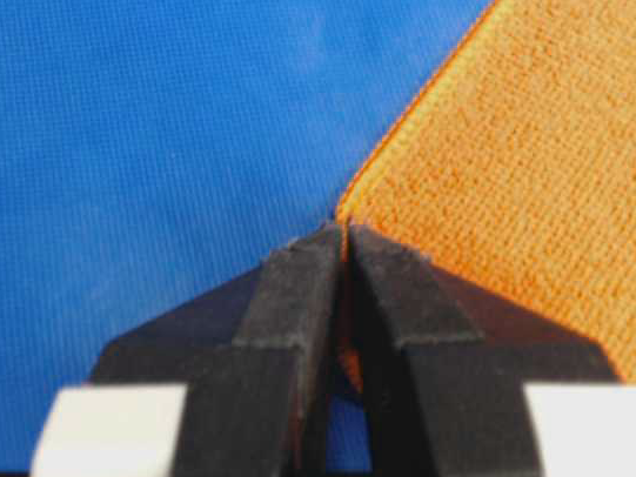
<question>Compute the depth of the surface at (617,248) in camera coordinates. Report lengths in centimeters. Roughly is fine. Reply in plain English.</question>
<answer>It's 16 cm away.</answer>
<question>The orange towel at (536,179) is how far from the camera, in centimeters? Roughly is fine. Reply in plain English.</question>
<answer>Approximately 16 cm.</answer>
<question>Compute the depth of the surface at (185,61) in camera coordinates. Report lengths in centimeters. Roughly is fine. Reply in plain English.</question>
<answer>I'd say 16 cm.</answer>
<question>Find the distance between the orange towel at (536,179) and the surface at (79,29). Report lengths in centimeters. Roughly is fine. Reply in plain English.</question>
<answer>My estimate is 10 cm.</answer>
<question>distance from camera to the surface at (74,367), in centimeters? Roughly is fine. Reply in plain English.</question>
<answer>It's about 14 cm away.</answer>
<question>Please tell me the depth of the surface at (539,243) as seen from the camera. Report lengths in centimeters. Roughly is fine. Reply in plain English.</question>
<answer>Roughly 16 cm.</answer>
<question>From the camera's point of view, is the surface at (353,121) more than 8 cm away? (Y/N)</question>
<answer>Y</answer>
<question>What is the direct line distance between the surface at (617,248) and the surface at (185,61), in centimeters? Roughly is fine. Reply in plain English.</question>
<answer>I'd say 10 cm.</answer>
